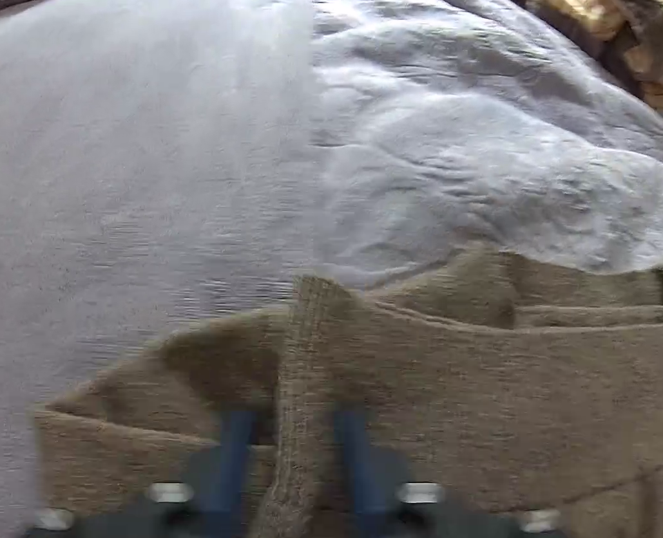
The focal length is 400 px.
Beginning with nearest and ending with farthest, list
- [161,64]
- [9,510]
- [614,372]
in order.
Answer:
[9,510] < [614,372] < [161,64]

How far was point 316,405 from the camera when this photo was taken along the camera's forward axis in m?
0.116

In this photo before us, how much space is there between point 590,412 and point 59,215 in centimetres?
24.4

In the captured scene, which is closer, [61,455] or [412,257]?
[61,455]

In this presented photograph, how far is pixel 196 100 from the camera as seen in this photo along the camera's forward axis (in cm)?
20.4

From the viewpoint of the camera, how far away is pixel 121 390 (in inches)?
4.40

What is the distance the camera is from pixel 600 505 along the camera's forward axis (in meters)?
0.113

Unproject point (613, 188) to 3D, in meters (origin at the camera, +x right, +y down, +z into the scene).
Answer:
(0.190, -0.060, 0.216)

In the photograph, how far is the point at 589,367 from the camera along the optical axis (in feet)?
0.454

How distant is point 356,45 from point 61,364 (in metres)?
0.288

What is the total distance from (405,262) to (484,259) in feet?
0.113

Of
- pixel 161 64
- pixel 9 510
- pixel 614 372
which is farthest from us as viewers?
pixel 161 64

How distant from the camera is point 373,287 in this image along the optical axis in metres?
0.159

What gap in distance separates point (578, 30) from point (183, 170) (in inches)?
20.37

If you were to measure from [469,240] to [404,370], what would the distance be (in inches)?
3.18

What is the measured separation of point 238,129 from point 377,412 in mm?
155

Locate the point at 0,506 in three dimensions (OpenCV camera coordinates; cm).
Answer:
(-12.2, 8.5, 8.9)

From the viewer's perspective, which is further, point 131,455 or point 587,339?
point 587,339

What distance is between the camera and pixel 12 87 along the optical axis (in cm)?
18.6

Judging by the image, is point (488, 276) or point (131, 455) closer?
point (131, 455)

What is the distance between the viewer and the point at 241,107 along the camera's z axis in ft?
0.679

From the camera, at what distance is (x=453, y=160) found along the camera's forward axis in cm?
20.2

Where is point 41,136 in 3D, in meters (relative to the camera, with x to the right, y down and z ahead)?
(-0.156, -0.080, 0.170)
